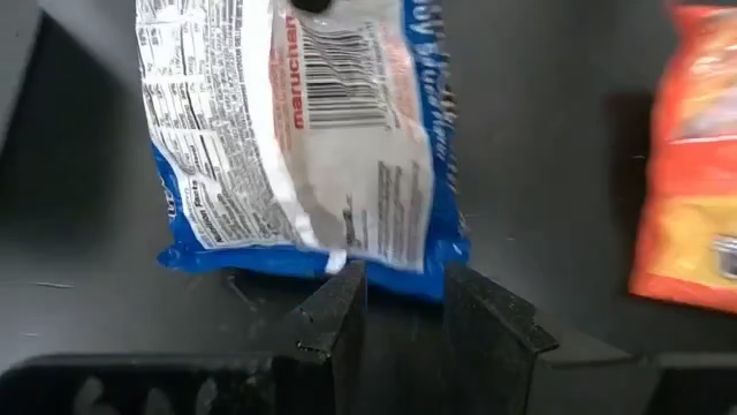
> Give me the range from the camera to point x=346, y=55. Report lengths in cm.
9.7 cm
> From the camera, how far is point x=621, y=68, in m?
0.179 m
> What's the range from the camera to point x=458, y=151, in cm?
17.4 cm
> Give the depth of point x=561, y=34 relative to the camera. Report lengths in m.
0.192 m
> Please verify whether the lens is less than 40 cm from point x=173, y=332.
yes
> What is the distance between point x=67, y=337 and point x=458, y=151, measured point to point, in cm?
19.8 cm
